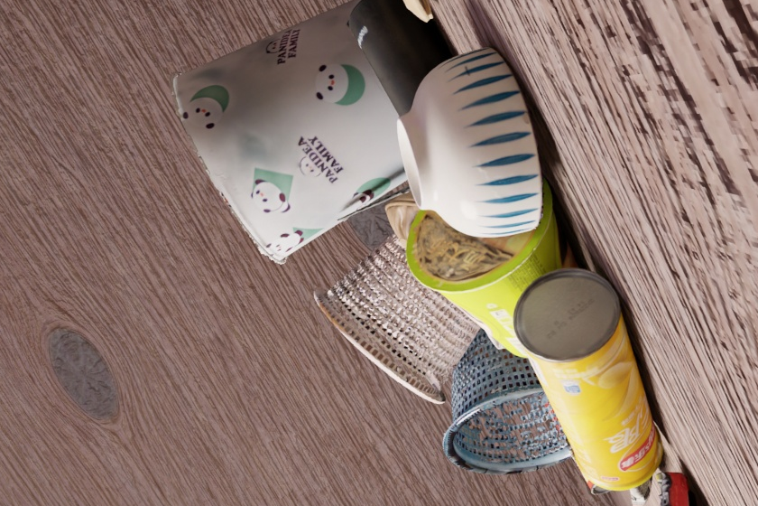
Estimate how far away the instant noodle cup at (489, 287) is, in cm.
60.8
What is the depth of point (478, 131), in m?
0.476
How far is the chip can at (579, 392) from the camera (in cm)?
59.7
